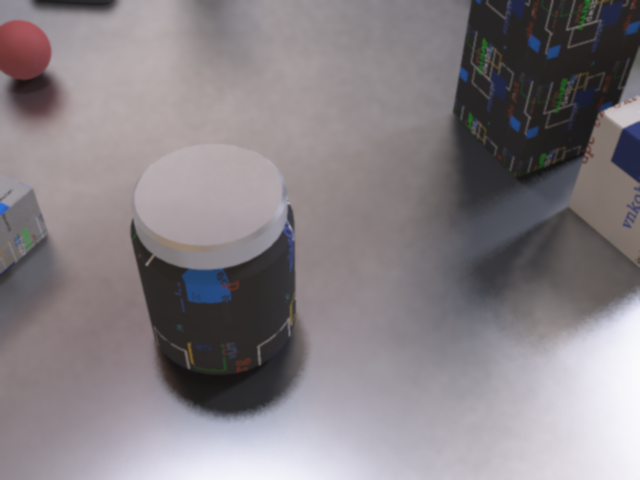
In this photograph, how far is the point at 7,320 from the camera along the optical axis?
42.2 centimetres

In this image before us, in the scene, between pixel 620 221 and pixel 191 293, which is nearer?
pixel 191 293

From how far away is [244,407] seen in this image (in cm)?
38.7

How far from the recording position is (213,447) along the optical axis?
373mm

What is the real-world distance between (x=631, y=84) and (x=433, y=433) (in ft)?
1.07

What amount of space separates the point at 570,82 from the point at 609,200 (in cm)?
7.2

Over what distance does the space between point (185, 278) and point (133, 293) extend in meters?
0.10

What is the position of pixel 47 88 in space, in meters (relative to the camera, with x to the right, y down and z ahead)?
(-0.191, -0.106, 0.560)

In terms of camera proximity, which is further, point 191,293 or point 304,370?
point 304,370

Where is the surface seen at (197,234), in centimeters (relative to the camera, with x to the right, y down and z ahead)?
(-5.2, -0.2, 33.6)

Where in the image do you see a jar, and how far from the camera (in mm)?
(216, 257), 335 mm

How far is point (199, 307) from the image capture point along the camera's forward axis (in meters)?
0.35

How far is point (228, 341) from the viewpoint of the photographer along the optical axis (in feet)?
1.23

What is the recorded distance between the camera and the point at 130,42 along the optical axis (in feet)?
1.97

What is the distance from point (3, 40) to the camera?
1.762 ft

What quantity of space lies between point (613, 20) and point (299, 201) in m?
0.20

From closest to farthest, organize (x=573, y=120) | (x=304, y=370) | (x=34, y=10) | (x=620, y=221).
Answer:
(x=304, y=370), (x=620, y=221), (x=573, y=120), (x=34, y=10)

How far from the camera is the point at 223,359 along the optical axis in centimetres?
38.4
